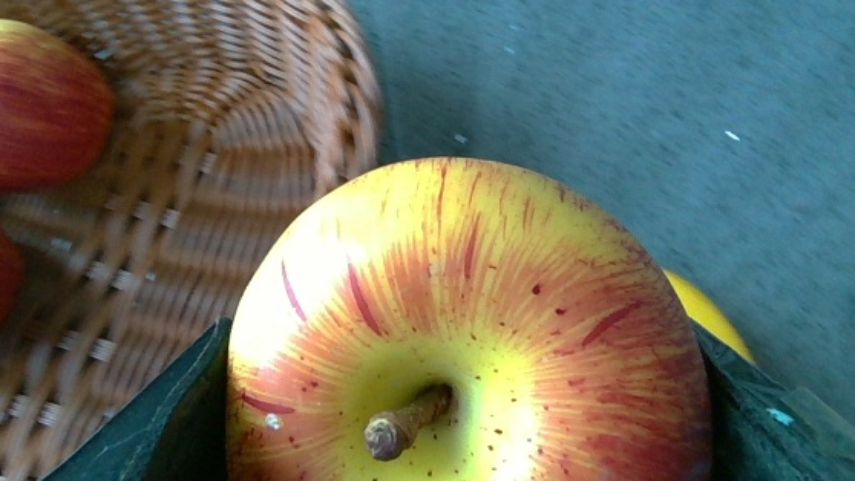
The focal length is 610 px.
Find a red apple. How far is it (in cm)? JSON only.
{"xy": [460, 296], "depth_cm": 7.3}
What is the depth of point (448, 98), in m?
0.31
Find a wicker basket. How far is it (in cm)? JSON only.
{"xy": [229, 48], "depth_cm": 31.3}
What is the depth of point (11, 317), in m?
0.27
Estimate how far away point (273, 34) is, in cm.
28.9
